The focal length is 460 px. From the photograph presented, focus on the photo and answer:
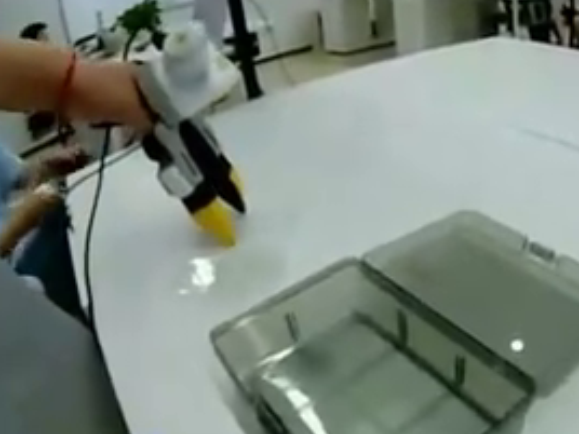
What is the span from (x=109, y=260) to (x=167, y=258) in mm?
80

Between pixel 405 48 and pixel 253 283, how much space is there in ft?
13.258

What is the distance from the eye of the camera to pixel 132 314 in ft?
1.273

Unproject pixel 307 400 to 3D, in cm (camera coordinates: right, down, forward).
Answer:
(0.8, 11.4, 26.9)

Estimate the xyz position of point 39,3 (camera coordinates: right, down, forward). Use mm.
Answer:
(-2773, -2258, 3970)

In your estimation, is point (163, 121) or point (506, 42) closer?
point (163, 121)

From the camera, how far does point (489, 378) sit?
0.724 feet

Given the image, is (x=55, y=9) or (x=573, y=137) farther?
(x=55, y=9)

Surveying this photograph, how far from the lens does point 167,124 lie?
38.7 centimetres

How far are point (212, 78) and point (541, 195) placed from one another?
33.6 cm

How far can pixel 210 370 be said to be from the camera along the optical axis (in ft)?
1.020

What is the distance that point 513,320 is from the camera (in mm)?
253

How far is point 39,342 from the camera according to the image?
31.0cm

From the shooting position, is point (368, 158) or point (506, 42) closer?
point (368, 158)

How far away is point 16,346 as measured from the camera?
11.10 inches

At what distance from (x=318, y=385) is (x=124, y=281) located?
0.247m

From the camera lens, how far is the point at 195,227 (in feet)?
1.634
